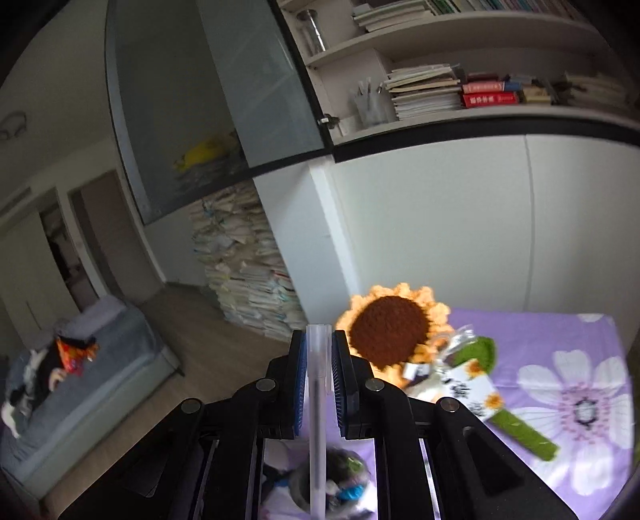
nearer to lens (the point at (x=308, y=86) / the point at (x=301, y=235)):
point at (x=308, y=86)
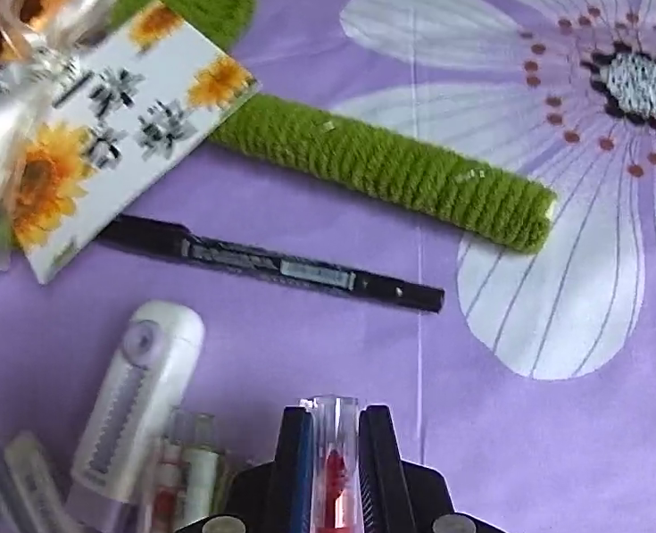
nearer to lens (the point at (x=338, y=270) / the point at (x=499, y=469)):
point at (x=499, y=469)
